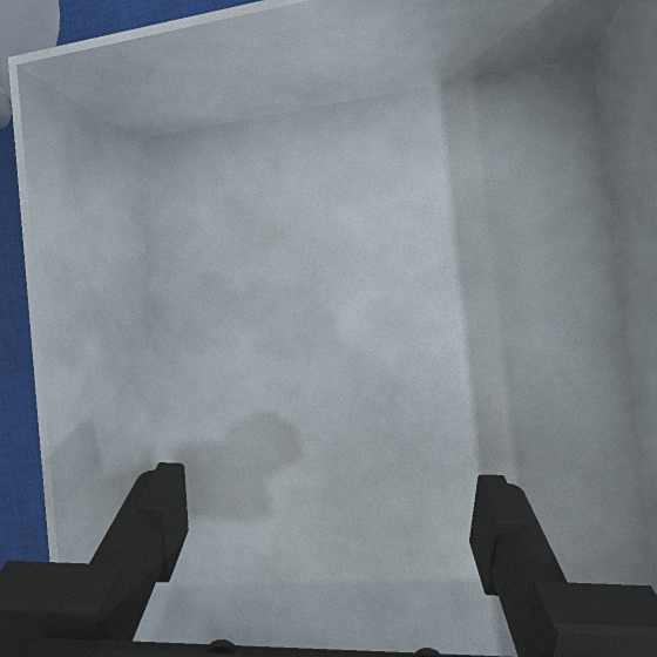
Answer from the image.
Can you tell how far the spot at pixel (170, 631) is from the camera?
0.258 m
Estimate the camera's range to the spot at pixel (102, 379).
0.227 m
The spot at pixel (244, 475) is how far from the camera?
0.261 m
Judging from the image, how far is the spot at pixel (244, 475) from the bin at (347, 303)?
0.089 m
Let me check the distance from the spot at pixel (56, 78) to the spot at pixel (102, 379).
0.111 m
